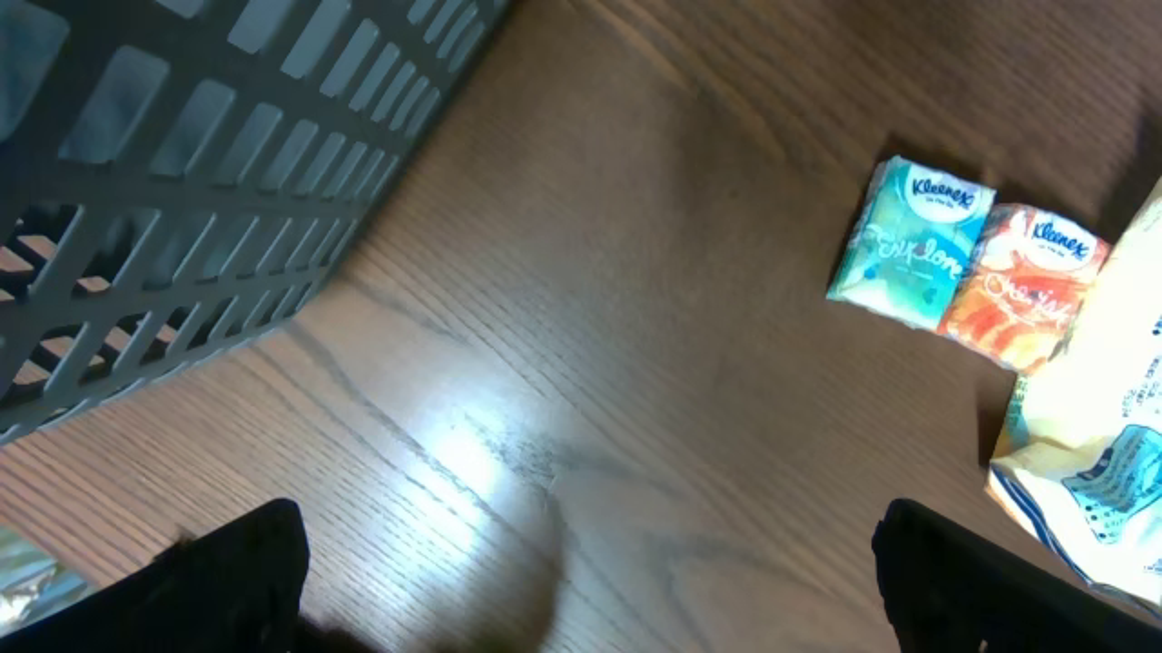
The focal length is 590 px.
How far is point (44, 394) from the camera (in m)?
0.160
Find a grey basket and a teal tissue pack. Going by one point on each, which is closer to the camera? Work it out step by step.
Grey basket: pixel (215, 120), depth ≈ 15.3 cm
Teal tissue pack: pixel (905, 262), depth ≈ 28.4 cm
Depths: 15.3 < 28.4
Answer: grey basket
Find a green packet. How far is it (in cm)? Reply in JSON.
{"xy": [42, 586], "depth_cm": 36.3}
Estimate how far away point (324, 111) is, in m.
0.201
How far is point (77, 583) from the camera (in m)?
0.362
